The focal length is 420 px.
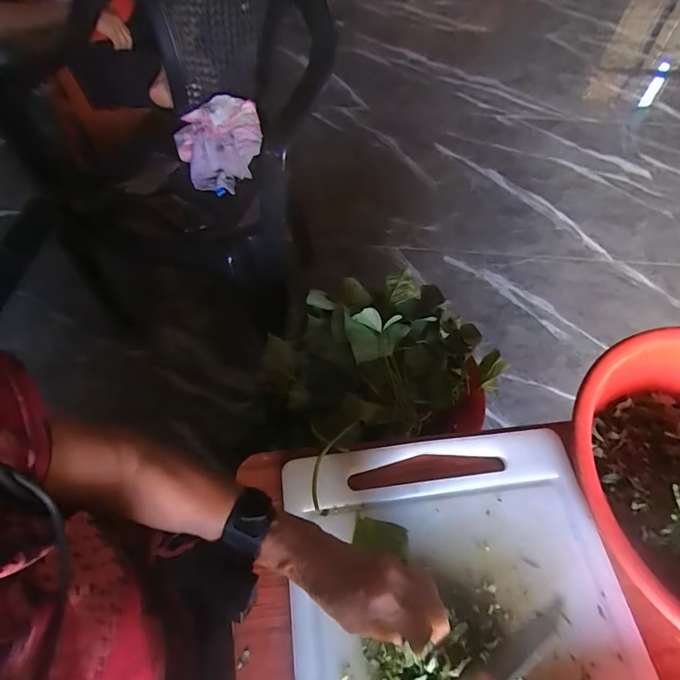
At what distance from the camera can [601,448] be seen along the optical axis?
49.0 cm

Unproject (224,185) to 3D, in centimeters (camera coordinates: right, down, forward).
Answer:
(-23.2, -31.1, 84.9)

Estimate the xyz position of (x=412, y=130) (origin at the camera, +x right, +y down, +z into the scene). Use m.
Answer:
(0.269, -0.776, 1.563)

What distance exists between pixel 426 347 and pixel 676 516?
369mm

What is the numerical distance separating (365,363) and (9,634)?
506 millimetres

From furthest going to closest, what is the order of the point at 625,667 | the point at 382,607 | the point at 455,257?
the point at 455,257
the point at 625,667
the point at 382,607

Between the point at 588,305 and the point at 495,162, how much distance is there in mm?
594

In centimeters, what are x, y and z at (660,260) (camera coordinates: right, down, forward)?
(98.6, -24.3, 129.8)

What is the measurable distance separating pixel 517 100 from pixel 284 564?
184.2 centimetres

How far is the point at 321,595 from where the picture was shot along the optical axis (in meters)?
0.358

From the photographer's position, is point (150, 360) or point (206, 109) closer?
point (206, 109)

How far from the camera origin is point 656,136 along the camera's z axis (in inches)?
62.53

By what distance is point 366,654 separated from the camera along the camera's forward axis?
0.404 metres

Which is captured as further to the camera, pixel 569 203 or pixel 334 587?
pixel 569 203

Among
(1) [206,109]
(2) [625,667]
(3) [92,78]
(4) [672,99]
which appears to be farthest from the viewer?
(4) [672,99]

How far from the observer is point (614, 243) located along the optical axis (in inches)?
52.35

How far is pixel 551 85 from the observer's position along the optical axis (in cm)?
186.7

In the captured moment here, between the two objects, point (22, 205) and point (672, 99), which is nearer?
point (22, 205)

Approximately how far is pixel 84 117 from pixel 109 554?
109.9 cm

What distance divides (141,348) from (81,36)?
0.677 m

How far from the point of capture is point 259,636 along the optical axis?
0.424m

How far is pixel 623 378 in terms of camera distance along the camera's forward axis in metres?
0.503

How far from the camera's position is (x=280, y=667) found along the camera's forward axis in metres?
0.410
